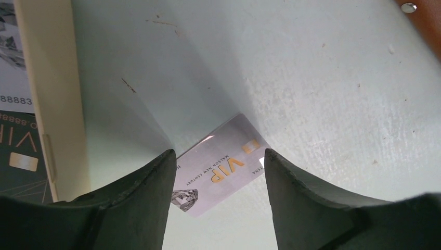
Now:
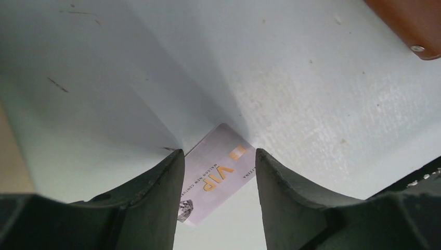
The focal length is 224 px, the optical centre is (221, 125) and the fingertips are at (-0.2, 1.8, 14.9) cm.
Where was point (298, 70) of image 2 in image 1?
[346, 92]
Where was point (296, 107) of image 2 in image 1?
[337, 125]
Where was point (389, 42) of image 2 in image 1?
[435, 73]
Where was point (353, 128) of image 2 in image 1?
[386, 151]
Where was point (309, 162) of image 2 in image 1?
[340, 178]
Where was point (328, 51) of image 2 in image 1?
[377, 77]
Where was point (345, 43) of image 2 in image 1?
[394, 71]
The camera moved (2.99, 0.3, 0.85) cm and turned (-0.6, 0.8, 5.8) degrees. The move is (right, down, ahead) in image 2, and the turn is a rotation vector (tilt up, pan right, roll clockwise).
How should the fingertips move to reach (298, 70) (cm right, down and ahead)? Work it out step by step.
In image 1: (346, 92)
Lens distortion: small
Corrected for the turn = (346, 92) rotated by (0.6, -0.8, -5.8) degrees = (338, 78)
Disparity in x = 338 - 298 = 40 px
Pixels from centre = 338 - 221 = 117 px
Depth = (focal length × move right - pixels from centre × move ahead) / disparity = (224 × 2.99 - 117 × 0.85) / 40 = (669.76 - 99.45) / 40 = 570.31 / 40 = 14.3 cm
Right of the camera = (x - centre x) × depth / focal length = (298 - 221) × 14.3 / 224 = 4.9 cm
Down from the camera = (y - centre y) × depth / focal length = (70 - 125) × 14.3 / 224 = -3.5 cm
Offset = (right, down, depth) - fingertips = (4.9, -3.5, 14.3) - (-0.2, 1.8, 14.9) = (5.1, -5.3, -0.6) cm
Between the fingers? no
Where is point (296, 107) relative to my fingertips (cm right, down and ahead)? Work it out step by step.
In image 1: (337, 125)
Lens distortion: small
Corrected for the turn = (337, 125) rotated by (0.6, -0.8, -5.8) degrees = (332, 111)
Disparity in x = 332 - 296 = 36 px
Pixels from centre = 332 - 221 = 111 px
Depth = (focal length × move right - pixels from centre × move ahead) / disparity = (224 × 2.99 - 111 × 0.85) / 36 = (669.76 - 94.35) / 36 = 575.41 / 36 = 16.0 cm
Right of the camera = (x - centre x) × depth / focal length = (296 - 221) × 16.0 / 224 = 5.4 cm
Down from the camera = (y - centre y) × depth / focal length = (107 - 125) × 16.0 / 224 = -1.3 cm
Offset = (right, down, depth) - fingertips = (5.4, -1.3, 16.0) - (-0.2, 1.8, 14.9) = (5.6, -3.1, 1.1) cm
Between the fingers? no
